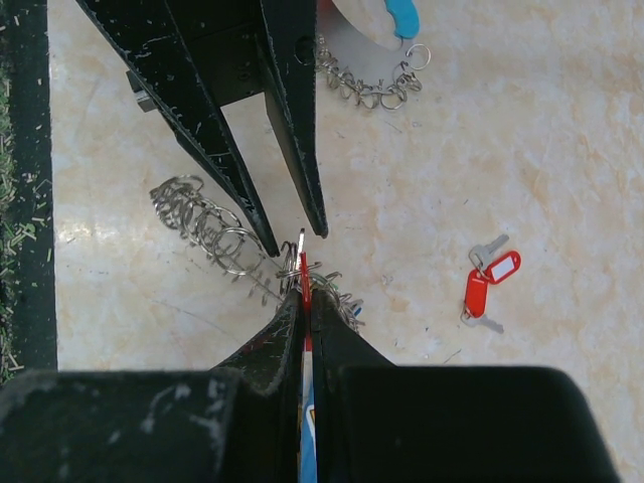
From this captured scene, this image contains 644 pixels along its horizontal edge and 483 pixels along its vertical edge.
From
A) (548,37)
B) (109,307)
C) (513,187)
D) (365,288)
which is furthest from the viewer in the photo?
(548,37)

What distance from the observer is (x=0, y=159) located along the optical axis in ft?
0.957

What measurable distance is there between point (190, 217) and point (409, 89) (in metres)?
0.240

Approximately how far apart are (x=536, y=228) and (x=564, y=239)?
3.9cm

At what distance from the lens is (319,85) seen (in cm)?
35.6

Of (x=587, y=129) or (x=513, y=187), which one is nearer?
(x=513, y=187)

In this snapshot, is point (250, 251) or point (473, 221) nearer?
point (250, 251)

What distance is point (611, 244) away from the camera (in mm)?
450

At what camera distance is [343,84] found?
1.180 ft

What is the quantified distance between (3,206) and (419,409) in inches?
14.03

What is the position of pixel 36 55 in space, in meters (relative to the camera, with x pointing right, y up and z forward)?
(-0.220, 0.146, 0.301)

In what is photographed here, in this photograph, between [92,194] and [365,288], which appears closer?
[92,194]

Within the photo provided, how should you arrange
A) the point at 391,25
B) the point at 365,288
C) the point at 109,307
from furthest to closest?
the point at 391,25 > the point at 365,288 > the point at 109,307

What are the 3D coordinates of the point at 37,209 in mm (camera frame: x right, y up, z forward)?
(-217, 27, 298)

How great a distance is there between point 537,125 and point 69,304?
47.9cm

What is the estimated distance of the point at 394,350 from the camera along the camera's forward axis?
361 millimetres

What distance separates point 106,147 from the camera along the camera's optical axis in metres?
0.302

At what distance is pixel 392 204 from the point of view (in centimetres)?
37.0

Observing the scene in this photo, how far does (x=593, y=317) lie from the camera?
43.5cm

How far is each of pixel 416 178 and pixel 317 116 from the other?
111 mm

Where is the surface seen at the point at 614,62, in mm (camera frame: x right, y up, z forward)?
(353, 219, 470)

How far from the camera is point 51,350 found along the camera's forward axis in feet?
0.955

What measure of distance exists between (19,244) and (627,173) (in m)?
0.622
